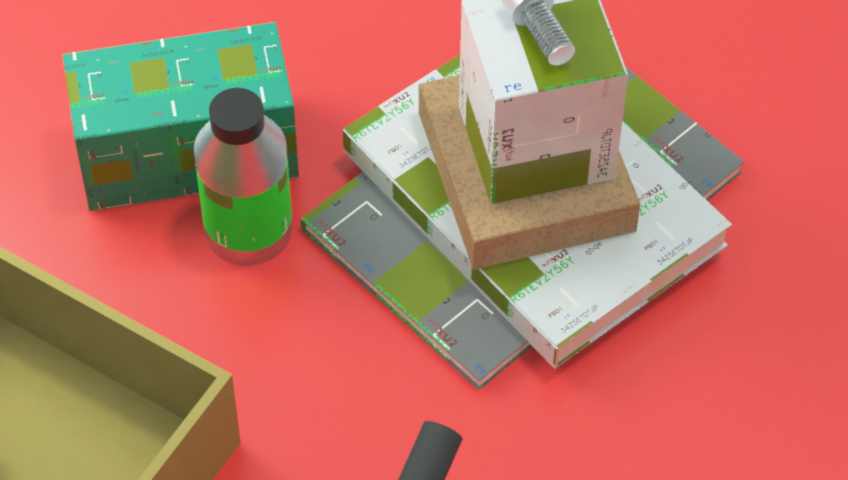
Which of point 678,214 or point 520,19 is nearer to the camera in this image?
point 520,19

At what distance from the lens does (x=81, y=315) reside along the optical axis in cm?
128.2

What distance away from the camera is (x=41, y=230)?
4.544ft

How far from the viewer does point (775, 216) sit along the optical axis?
4.569ft

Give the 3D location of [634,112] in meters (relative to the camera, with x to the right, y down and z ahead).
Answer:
(0.127, -0.077, 1.421)

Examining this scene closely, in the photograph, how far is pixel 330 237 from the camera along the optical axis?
136.9 cm

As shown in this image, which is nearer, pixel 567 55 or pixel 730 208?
pixel 567 55

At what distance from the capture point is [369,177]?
1392 mm

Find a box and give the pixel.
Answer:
(540, 101)

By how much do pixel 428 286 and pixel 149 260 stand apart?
0.17 m

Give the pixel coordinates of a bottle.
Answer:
[243,180]

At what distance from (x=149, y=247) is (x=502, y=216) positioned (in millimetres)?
216

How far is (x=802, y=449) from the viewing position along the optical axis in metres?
1.31

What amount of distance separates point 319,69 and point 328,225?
4.92 inches

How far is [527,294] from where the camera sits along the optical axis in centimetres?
132.1

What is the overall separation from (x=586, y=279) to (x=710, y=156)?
13.1cm

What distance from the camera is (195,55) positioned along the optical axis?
136.5cm

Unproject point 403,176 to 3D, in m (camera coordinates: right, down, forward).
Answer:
(-0.012, -0.037, 1.366)
